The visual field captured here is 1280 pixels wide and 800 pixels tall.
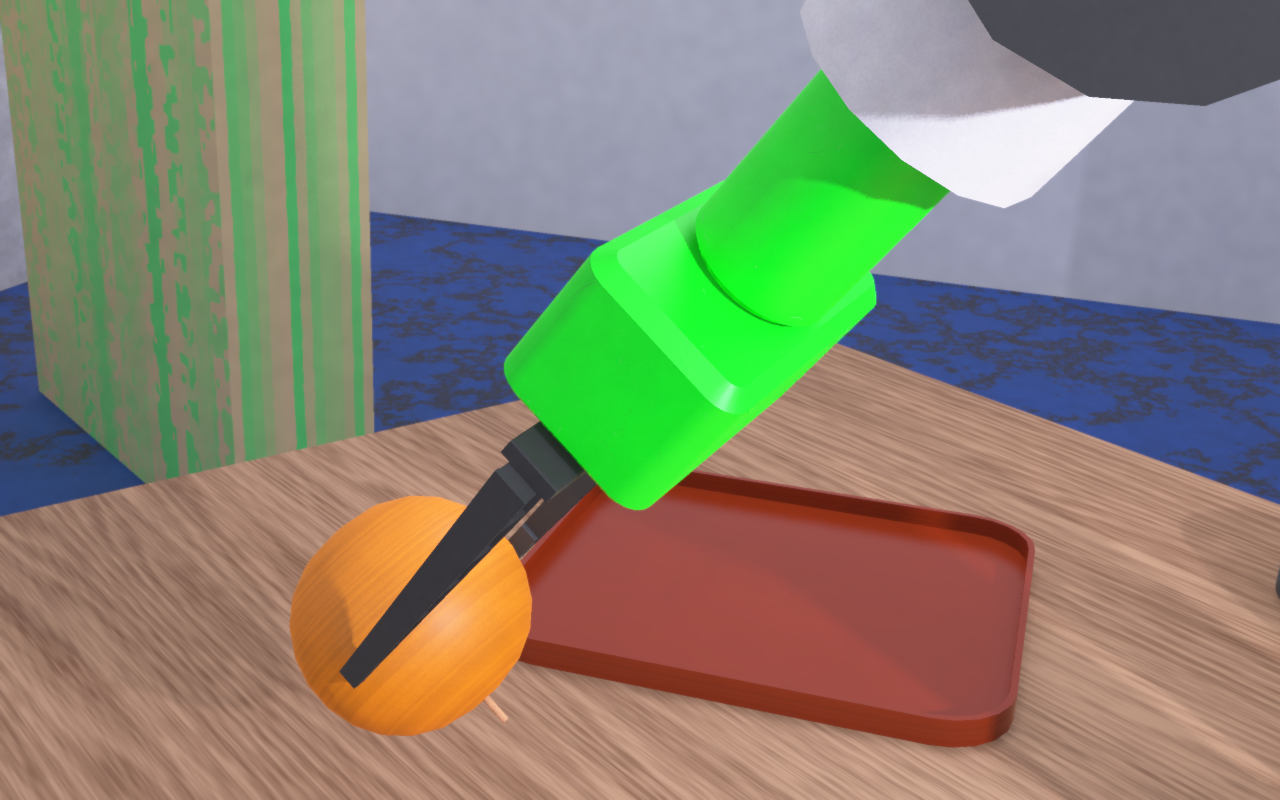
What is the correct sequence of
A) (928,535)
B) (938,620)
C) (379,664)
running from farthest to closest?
1. (928,535)
2. (938,620)
3. (379,664)

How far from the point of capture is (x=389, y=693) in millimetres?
456

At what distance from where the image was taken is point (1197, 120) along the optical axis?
3427 mm

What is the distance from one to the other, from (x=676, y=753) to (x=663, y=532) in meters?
0.20

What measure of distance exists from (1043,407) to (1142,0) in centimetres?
271.6

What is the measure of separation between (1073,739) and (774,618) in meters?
0.14

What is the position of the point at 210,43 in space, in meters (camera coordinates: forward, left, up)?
(1.827, 0.541, 0.449)

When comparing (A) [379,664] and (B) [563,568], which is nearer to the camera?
(A) [379,664]

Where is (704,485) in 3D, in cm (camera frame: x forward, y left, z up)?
(80.5, -3.6, -4.7)

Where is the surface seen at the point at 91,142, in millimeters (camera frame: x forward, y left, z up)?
(2236, 846, 397)

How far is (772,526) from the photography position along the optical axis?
76.4cm

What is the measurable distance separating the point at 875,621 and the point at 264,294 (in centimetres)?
146.6

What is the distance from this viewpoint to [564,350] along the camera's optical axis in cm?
35.3

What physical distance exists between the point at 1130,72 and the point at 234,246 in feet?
5.87

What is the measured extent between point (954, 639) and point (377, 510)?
0.986 feet

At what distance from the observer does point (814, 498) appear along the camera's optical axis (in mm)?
787

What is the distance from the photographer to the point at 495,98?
397.4 centimetres

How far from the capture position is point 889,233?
339 millimetres

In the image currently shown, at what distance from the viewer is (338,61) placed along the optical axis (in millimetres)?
1944

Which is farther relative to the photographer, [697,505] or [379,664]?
[697,505]

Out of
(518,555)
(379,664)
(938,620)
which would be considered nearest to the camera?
(379,664)

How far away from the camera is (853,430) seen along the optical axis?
911 mm
